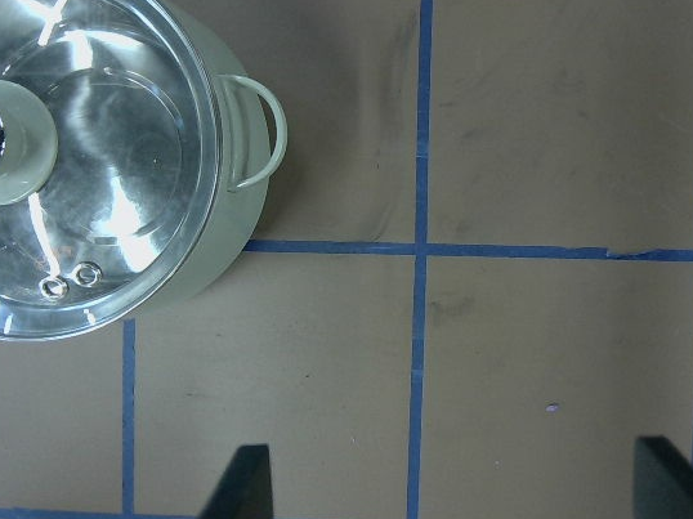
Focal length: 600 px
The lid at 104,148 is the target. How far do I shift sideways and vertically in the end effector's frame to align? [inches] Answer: left by 8in / up by 4in
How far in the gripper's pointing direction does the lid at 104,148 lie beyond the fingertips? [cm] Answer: 24cm
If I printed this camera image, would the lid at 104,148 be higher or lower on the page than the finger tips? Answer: higher
